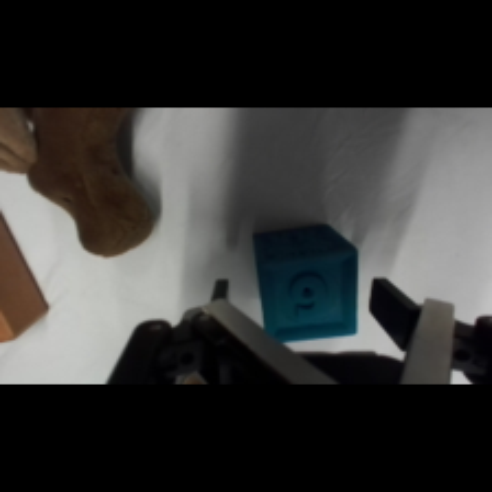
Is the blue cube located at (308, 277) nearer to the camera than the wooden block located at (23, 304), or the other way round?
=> The blue cube is nearer the lens.
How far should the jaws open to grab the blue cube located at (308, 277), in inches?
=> Around 2 inches across.
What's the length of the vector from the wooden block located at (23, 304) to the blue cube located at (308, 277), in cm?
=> Roughly 20 centimetres.
